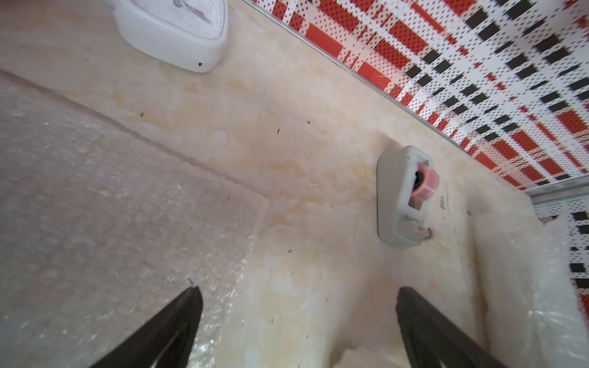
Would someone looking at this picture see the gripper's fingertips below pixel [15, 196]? Yes.
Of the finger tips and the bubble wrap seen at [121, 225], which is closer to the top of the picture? The bubble wrap seen at [121, 225] is nearer the top of the picture than the finger tips.
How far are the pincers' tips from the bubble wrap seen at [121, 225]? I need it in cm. Measured at the fingertips, my distance to the bubble wrap seen at [121, 225] is 14.1cm.
